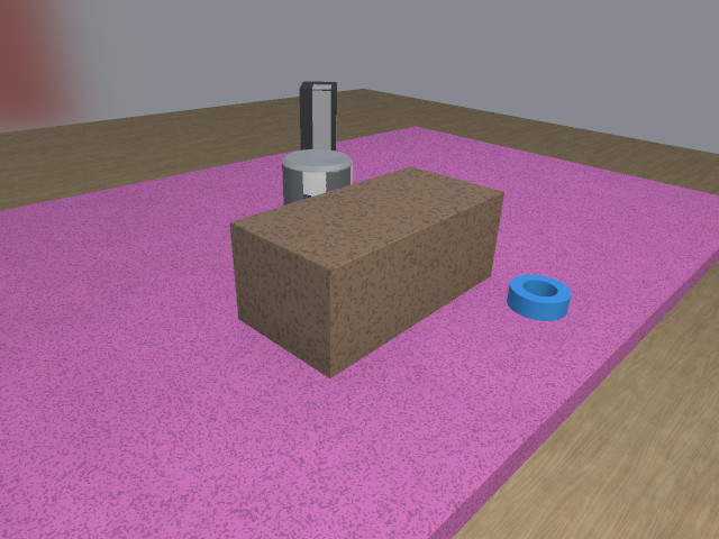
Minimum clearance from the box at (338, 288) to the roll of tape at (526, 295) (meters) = 0.034
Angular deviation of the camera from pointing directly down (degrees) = 63
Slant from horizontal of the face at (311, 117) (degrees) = 90
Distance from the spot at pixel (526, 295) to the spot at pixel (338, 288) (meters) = 0.204
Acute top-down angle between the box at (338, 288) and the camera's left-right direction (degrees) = 47
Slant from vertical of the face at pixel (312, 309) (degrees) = 0
